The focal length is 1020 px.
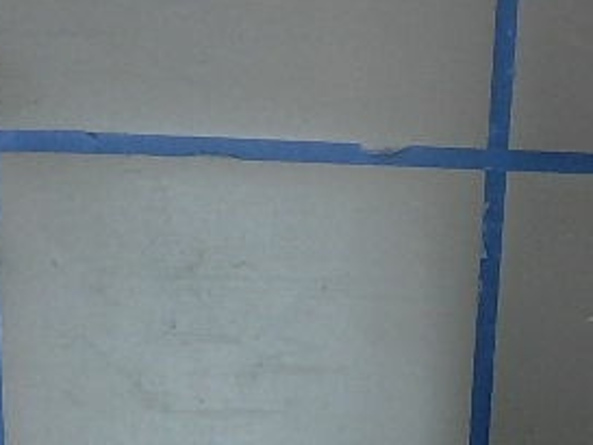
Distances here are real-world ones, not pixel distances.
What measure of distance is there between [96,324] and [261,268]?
8.5cm

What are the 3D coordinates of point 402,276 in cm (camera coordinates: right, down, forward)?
(5.0, 2.6, 47.9)

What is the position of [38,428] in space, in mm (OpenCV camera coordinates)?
(-126, 102, 506)

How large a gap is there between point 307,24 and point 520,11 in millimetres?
96

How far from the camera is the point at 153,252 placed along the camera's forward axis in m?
0.491

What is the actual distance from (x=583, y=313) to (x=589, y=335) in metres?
0.011

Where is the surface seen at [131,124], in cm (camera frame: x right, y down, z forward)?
(-7.5, -4.4, 48.5)

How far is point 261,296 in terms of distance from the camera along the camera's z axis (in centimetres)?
48.7

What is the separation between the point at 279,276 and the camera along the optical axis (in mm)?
485

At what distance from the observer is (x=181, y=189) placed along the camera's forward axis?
0.486 m

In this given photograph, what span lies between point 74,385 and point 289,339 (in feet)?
0.352

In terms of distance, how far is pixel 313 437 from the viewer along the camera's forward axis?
49.2cm

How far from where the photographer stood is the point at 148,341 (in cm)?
49.6

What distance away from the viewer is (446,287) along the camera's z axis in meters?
0.477

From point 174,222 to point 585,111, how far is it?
19.7 centimetres

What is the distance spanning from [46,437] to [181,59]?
0.195 m

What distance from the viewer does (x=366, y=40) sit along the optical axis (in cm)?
46.9

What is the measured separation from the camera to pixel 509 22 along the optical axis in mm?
461
